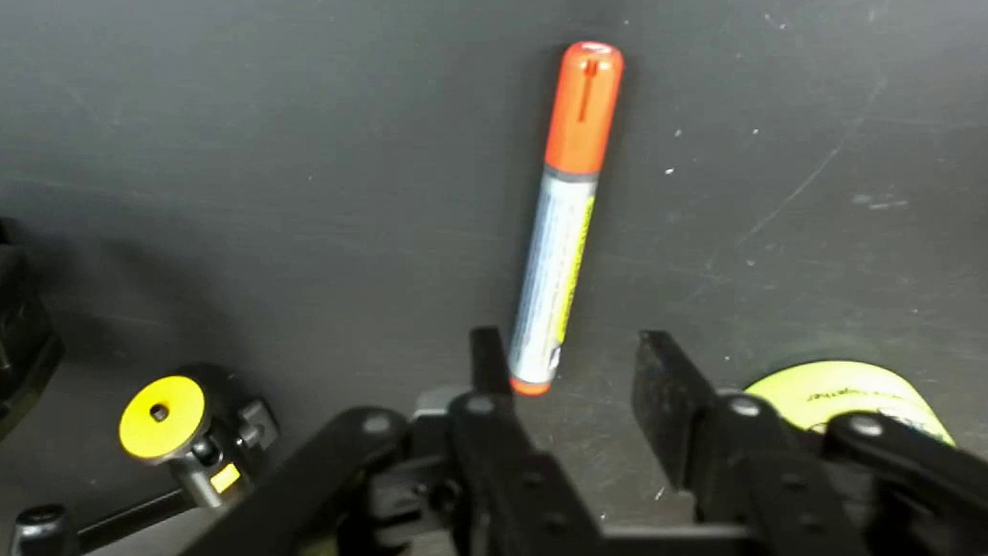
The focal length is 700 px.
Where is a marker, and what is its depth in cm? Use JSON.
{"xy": [590, 75], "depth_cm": 20.7}
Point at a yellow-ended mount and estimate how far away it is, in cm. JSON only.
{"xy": [164, 421], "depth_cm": 26.6}
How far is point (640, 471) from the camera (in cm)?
31.4
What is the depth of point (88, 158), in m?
0.250
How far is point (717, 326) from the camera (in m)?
0.267
